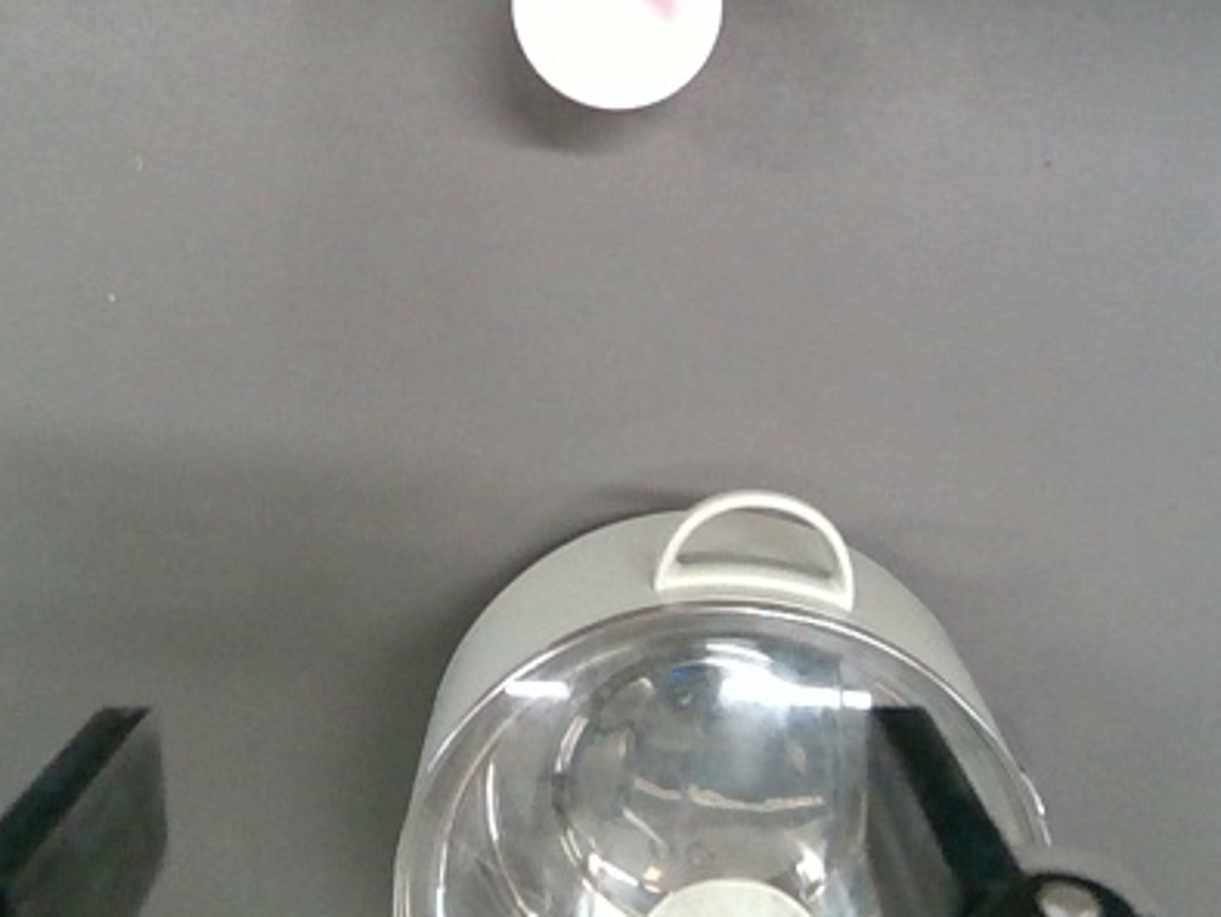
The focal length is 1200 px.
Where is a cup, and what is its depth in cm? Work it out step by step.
Location: (621, 7)
Edges: (512, 4), (723, 4)
Size in pixels = 723 − 512 = 211 px
Actual size ≈ 8.0 cm
Distance = focal length × actual size / size in pixels = 1200 × 8.0 / 211 = 45.5 cm
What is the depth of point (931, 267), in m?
0.53
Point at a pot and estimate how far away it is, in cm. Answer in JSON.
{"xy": [717, 822], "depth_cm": 53.9}
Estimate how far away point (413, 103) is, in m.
0.53
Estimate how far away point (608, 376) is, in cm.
54.2
